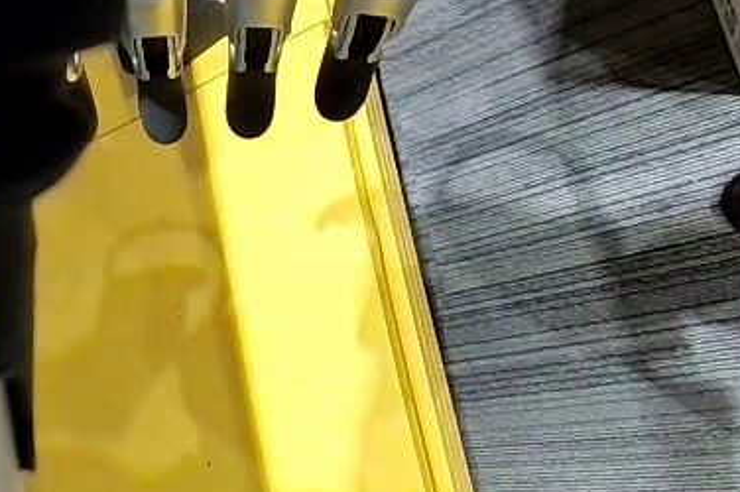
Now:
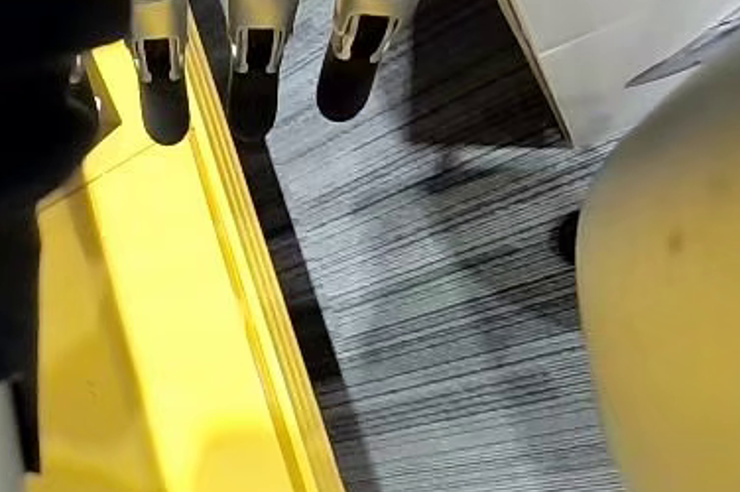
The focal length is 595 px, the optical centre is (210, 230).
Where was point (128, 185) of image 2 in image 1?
hidden
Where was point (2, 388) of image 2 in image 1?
on the gripper
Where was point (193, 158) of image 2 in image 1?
hidden
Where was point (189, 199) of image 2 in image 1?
hidden
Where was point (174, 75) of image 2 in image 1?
on the gripper
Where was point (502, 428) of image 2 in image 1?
[626, 402]
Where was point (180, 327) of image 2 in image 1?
[295, 247]
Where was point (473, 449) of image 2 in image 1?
[587, 423]
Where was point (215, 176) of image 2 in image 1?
hidden
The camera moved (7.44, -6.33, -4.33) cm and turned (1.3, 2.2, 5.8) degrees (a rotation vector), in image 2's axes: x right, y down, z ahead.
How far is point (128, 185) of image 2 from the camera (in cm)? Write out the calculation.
In image 1: hidden, so can't triangulate
Depth ~ 51.9 cm
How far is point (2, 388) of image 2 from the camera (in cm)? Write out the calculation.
In image 1: it moves with the camera, so can't triangulate
Depth ~ 7.4 cm
